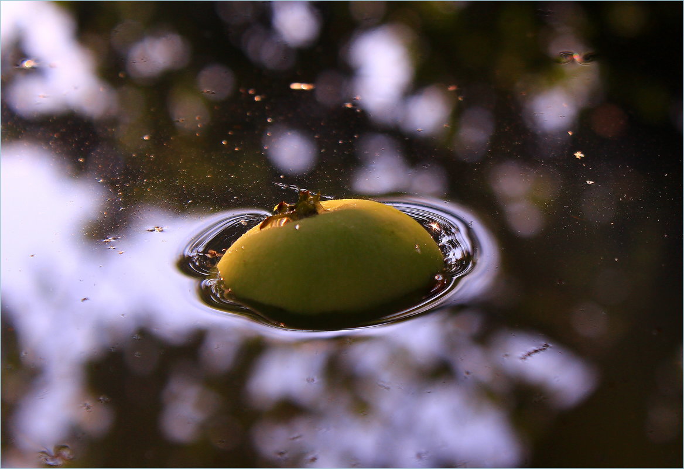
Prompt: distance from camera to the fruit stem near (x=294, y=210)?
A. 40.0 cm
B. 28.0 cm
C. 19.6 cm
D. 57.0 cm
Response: B

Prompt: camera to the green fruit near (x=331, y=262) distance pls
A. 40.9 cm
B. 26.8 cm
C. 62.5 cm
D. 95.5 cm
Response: B

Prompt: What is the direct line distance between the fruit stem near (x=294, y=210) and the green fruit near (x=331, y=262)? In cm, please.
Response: 2.0 cm.

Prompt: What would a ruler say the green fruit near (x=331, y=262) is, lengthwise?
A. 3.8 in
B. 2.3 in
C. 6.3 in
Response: B

